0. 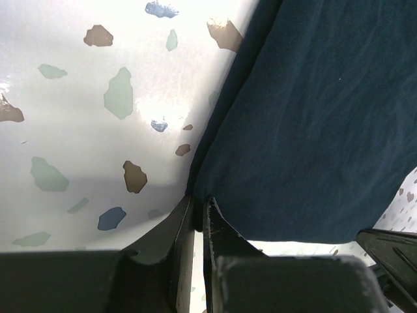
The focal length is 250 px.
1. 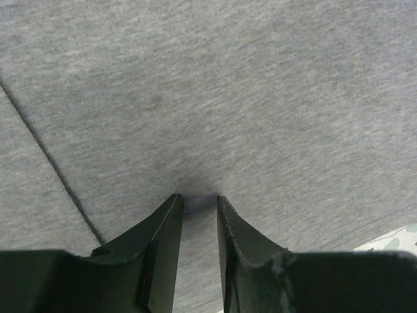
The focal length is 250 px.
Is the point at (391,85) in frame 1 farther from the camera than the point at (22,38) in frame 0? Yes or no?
yes
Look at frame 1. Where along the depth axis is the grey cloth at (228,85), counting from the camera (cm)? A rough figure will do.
13 centimetres
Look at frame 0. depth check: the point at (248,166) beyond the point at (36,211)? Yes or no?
yes
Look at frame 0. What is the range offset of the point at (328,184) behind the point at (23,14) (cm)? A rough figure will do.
13 centimetres
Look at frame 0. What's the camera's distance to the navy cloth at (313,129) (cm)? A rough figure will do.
17 centimetres
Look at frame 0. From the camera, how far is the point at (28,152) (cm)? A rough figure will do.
10 centimetres
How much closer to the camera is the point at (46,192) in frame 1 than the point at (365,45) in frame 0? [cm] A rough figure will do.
3 centimetres
